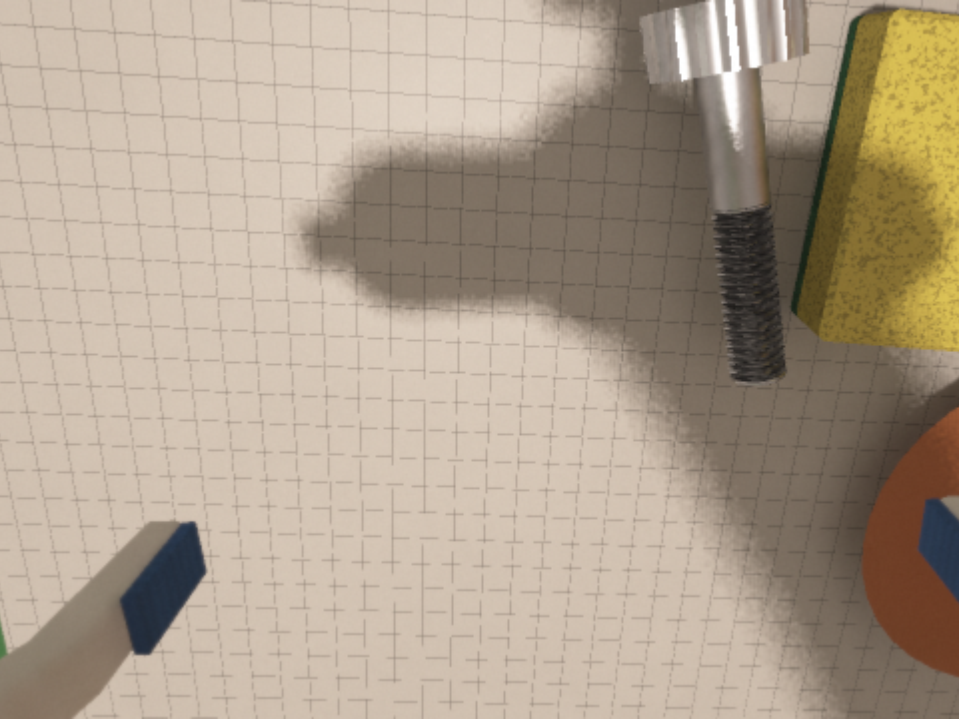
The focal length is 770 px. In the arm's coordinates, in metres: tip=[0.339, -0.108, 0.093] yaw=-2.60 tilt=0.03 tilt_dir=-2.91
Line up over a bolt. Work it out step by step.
Bolt: pixel (734, 154)
Where the gripper would land: (542, 266)
Error right in the image: about 0.058 m
Error up in the image: about 0.041 m
Image right, in the arm's axes = (cos(yaw), sin(yaw)) = (cos(-2.60), sin(-2.60)) = (-0.857, -0.516)
Image up, in the arm's axes = (-sin(yaw), cos(yaw)) = (0.516, -0.857)
Move = error right * image right + error up * image up = 0.058 * (-0.857, -0.516) + 0.041 * (0.516, -0.857) = (-0.029, -0.065) m
Goal = tip + move = (0.339, -0.108) + (-0.029, -0.065) = (0.310, -0.173) m
Length of the move = sqrt((-0.029)^2 + (-0.065)^2) = 0.071 m
Already lined up (within 0.02 m)? 0.071 >= 0.02, so no
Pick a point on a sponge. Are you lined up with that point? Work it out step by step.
Sponge: pixel (940, 178)
Where the gripper would land: (542, 266)
Error right in the image: about 0.124 m
Error up in the image: about 0.031 m
Image right, in the arm's axes = (cos(yaw), sin(yaw)) = (cos(-2.60), sin(-2.60)) = (-0.857, -0.516)
Image up, in the arm's axes = (-sin(yaw), cos(yaw)) = (0.516, -0.857)
Move = error right * image right + error up * image up = 0.124 * (-0.857, -0.516) + 0.031 * (0.516, -0.857) = (-0.090, -0.091) m
Goal = tip + move = (0.339, -0.108) + (-0.090, -0.091) = (0.249, -0.199) m
Length of the move = sqrt((-0.090)^2 + (-0.091)^2) = 0.128 m
Lined up (within 0.02 m)? 0.128 >= 0.02, so no
